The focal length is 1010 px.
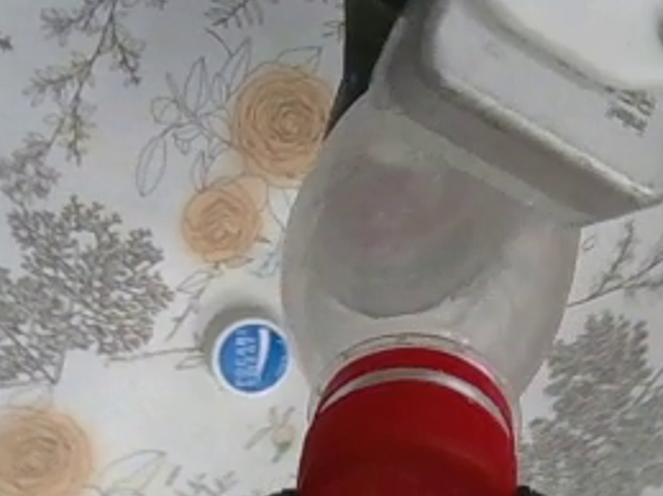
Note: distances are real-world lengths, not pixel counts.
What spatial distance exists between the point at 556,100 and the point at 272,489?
0.274m

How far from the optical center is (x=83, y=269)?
13.83 inches

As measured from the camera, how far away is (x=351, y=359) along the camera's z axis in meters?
0.154

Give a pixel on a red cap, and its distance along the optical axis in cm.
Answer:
[410, 487], 13.3 cm

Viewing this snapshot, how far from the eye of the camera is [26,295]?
34.7 cm

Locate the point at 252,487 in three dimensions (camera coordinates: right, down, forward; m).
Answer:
(-0.030, 0.090, 0.374)

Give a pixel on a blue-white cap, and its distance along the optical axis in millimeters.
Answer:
(254, 354), 354 millimeters

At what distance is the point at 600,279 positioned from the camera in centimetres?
40.0

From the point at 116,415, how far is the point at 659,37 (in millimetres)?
271

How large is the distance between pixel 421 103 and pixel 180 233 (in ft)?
0.756

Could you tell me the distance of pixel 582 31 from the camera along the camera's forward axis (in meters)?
0.128

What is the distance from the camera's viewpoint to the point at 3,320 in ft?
1.137

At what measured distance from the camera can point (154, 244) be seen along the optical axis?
0.356 metres

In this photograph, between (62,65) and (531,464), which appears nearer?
(62,65)

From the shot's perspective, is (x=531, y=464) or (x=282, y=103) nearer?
(x=282, y=103)

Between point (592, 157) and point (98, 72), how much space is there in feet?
0.804

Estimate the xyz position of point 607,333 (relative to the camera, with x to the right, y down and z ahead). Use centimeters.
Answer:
(11.3, 3.5, 40.4)

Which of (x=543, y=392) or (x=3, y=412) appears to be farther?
(x=543, y=392)

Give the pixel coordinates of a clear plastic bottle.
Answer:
(421,262)

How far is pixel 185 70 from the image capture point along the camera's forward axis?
0.353m
